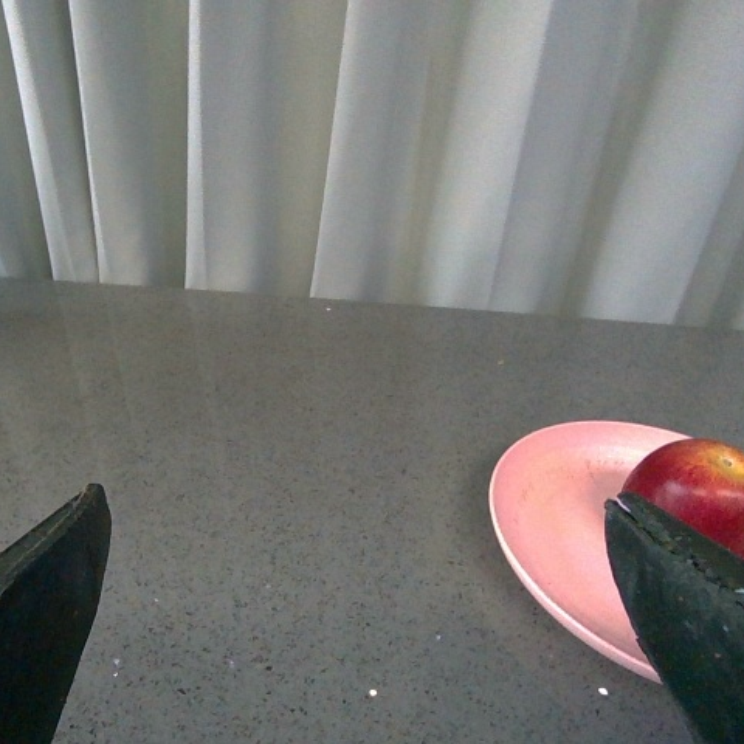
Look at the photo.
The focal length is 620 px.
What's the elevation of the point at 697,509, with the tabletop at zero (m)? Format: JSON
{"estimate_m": 0.050}
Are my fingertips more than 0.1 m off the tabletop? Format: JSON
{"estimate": true}
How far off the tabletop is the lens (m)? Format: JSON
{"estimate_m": 0.305}
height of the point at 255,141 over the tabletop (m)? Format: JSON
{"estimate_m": 0.181}
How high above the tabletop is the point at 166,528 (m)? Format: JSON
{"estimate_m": 0.000}
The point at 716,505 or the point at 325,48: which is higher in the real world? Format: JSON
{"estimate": "point at 325,48"}
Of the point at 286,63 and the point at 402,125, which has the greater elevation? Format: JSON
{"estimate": "point at 286,63"}
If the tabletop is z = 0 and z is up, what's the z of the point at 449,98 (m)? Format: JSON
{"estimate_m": 0.226}
